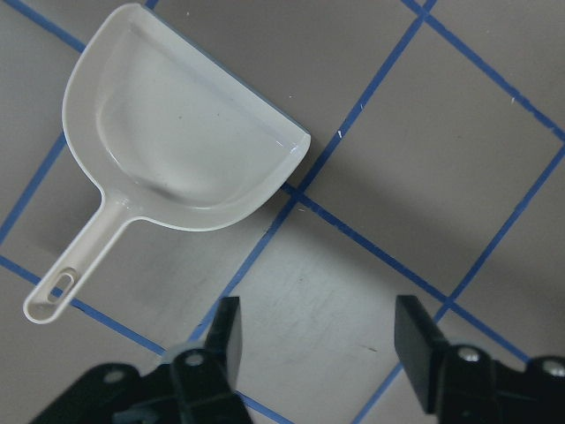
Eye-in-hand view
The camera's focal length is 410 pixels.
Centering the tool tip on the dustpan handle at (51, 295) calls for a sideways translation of twenty-five centimetres left.
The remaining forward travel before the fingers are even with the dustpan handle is twenty-three centimetres.
